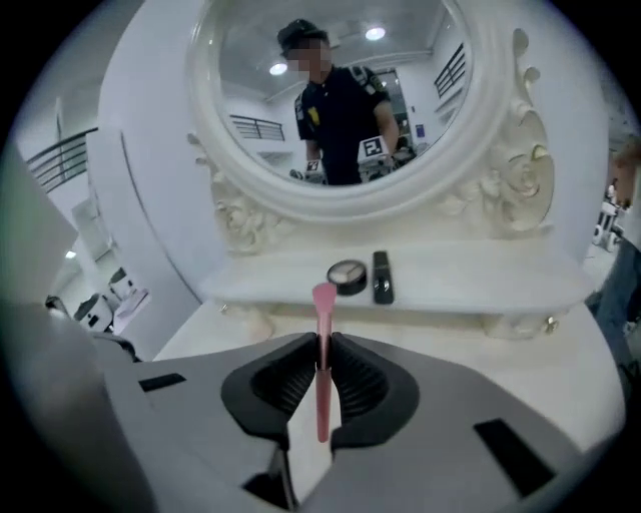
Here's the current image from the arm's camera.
1. Point to a round case, then give the depth in centimetres. If it isn't there, say "none".
(347, 277), 17.1 cm
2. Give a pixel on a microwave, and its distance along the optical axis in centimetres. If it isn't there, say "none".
none
